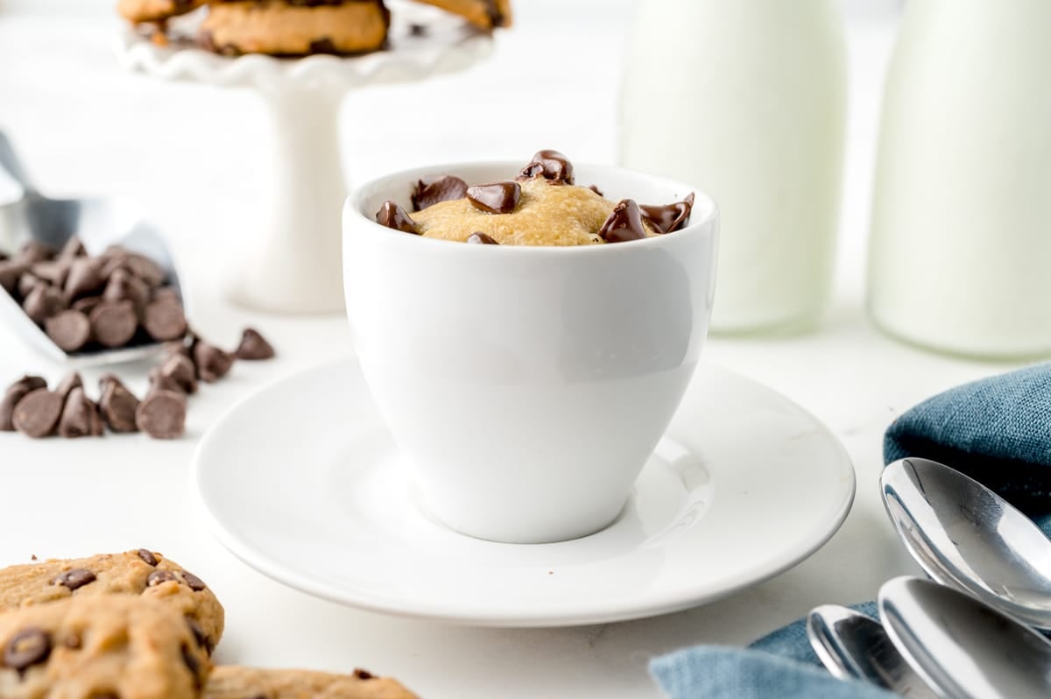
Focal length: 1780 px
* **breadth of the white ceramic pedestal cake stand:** 0.111 metres.
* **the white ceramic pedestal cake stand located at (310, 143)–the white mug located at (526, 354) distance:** 0.242 metres.
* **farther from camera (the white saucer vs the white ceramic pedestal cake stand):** The white ceramic pedestal cake stand.
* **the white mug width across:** 0.080 metres.
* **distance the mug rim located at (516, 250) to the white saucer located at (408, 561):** 0.067 metres.
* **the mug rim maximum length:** 0.082 metres.
